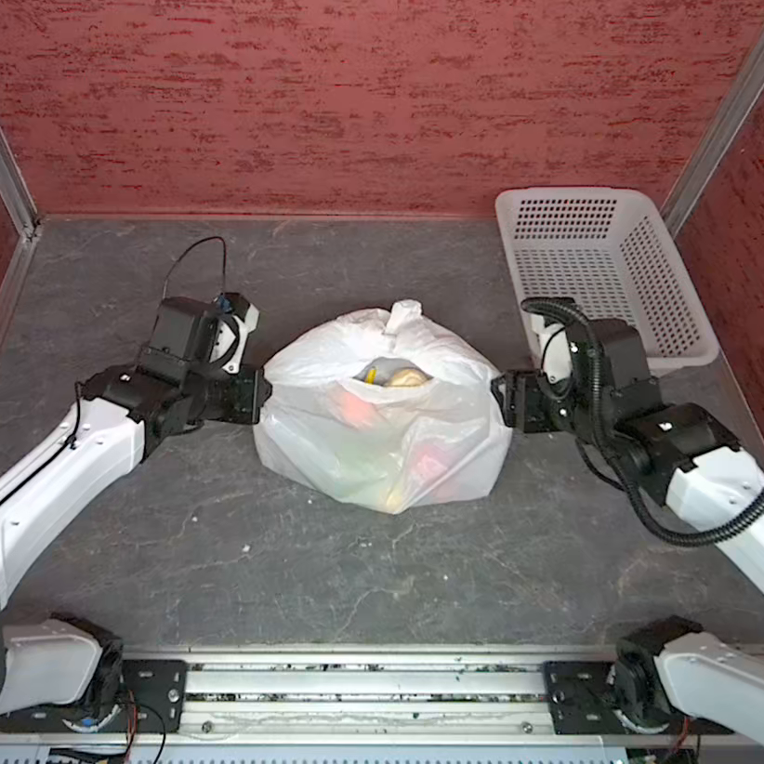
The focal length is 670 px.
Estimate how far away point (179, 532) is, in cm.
87.6
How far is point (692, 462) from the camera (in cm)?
54.5
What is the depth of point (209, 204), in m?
1.236
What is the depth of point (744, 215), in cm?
107.4
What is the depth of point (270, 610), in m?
0.816
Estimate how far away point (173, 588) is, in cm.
83.0
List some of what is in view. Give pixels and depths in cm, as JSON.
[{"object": "white plastic bag", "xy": [392, 409], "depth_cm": 93.0}, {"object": "white perforated plastic basket", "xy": [612, 251], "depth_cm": 118.2}, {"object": "aluminium base rail", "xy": [642, 683], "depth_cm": 66.1}, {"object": "pale peach fruit", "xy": [390, 372], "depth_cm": 99.9}]
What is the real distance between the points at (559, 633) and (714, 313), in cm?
64.2
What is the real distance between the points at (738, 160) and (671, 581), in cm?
67.3
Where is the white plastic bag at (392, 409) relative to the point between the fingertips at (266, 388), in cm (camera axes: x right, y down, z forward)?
16.9, 4.0, 7.5
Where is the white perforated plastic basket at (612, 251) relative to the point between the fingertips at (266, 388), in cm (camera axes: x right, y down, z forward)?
58.2, -19.1, 32.8
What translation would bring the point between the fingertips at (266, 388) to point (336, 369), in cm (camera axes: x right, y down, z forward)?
9.0, -2.4, 1.0
